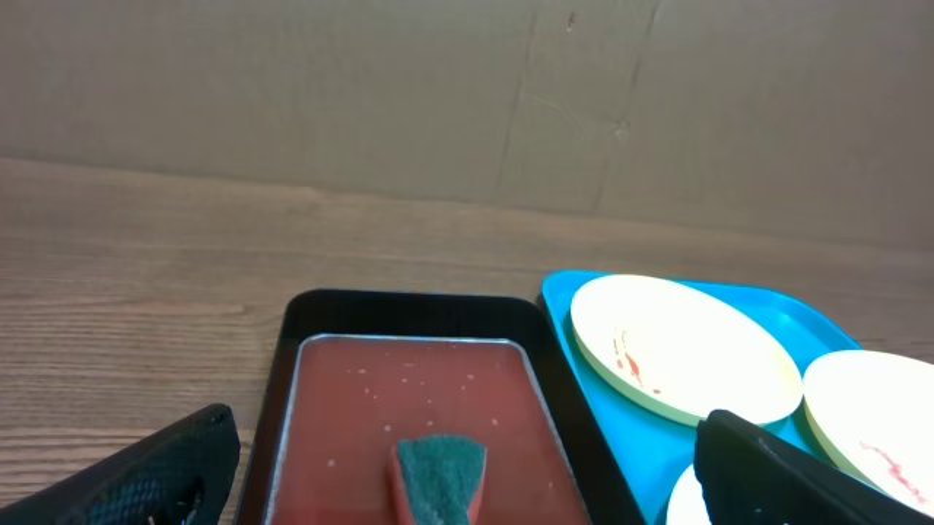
> Which way should you move, and how far in each direction, so you point directly at the tray located at 650,442?
right by 0.125 m / down by 0.179 m
> how far sideways is the yellow plate located at 689,358 from the tool tip
right by 0.191 m
> After going 0.6 m forward, am I still short of the yellow plate located at 689,358?
nope
